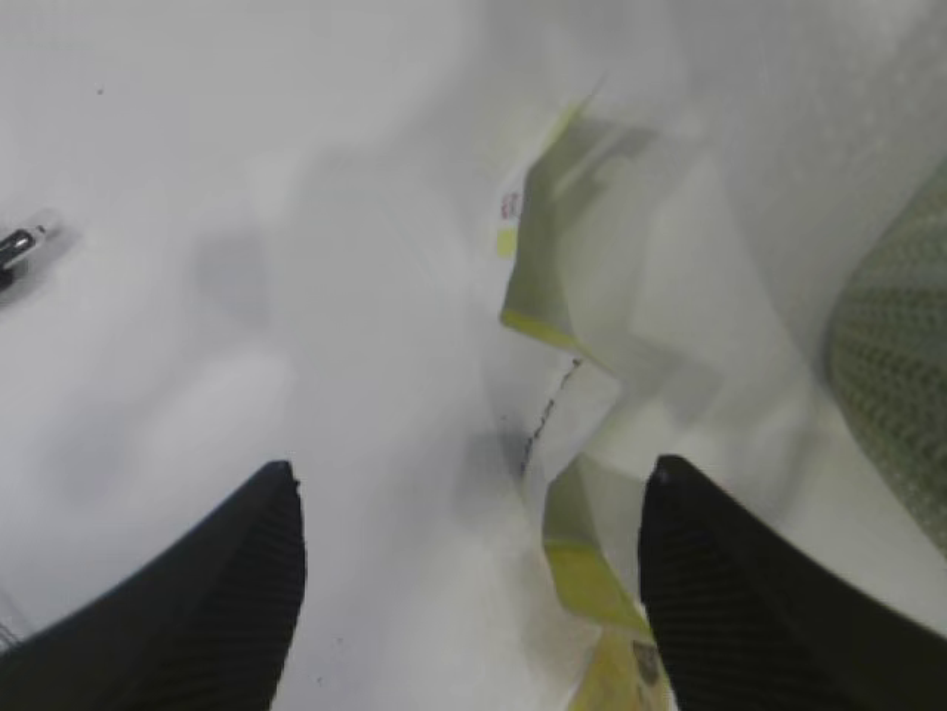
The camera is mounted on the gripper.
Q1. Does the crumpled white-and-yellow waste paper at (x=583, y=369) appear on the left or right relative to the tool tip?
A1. Right

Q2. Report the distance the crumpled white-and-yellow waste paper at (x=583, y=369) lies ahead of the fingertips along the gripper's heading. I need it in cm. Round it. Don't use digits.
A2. Four centimetres

